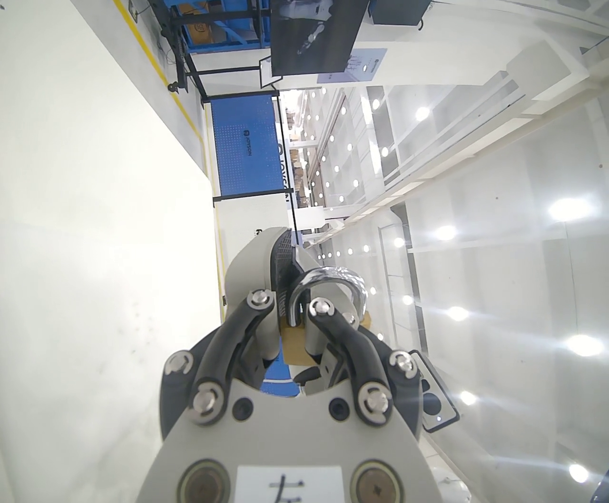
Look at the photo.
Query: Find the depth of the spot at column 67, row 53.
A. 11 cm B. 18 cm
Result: B. 18 cm
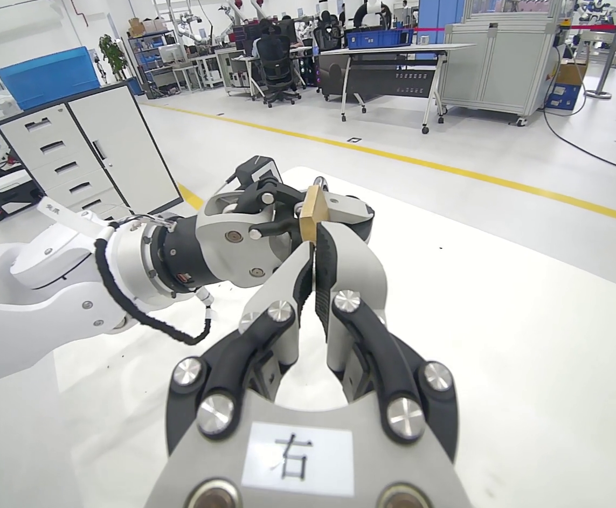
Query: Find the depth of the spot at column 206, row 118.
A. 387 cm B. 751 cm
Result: A. 387 cm
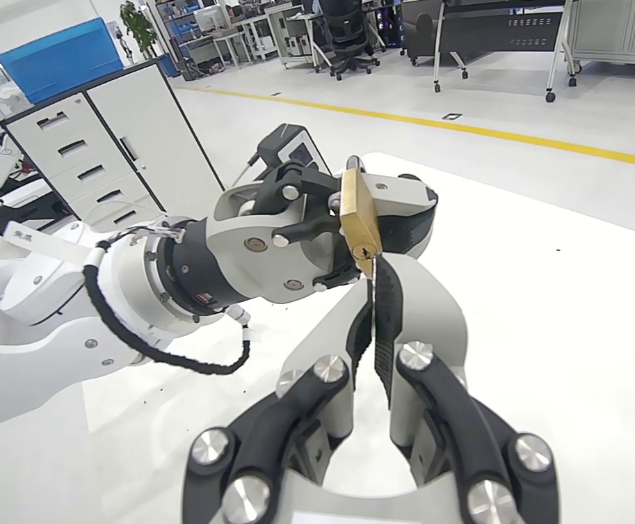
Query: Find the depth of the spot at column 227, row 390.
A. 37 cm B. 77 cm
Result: A. 37 cm
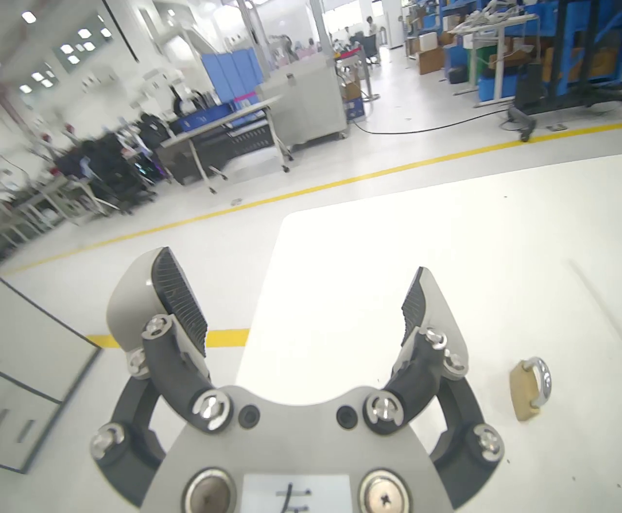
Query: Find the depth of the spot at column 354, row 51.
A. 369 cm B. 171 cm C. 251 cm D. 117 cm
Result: A. 369 cm
